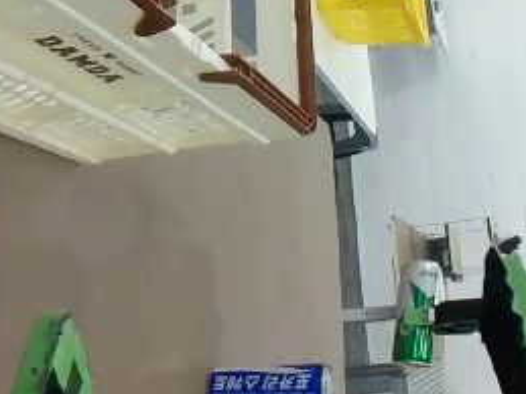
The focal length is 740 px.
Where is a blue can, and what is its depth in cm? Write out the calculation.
Position in the image: (289, 386)
Edge pixels: (208, 387), (332, 387)
Apparent span = 332 - 208 = 124 px
Real span ~ 13.4 cm
Depth = focal length * real span / apparent span = 740 * 13.4 / 124 = 80.0 cm
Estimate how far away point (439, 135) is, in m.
4.600
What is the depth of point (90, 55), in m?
0.386
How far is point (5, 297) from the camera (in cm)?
49.9
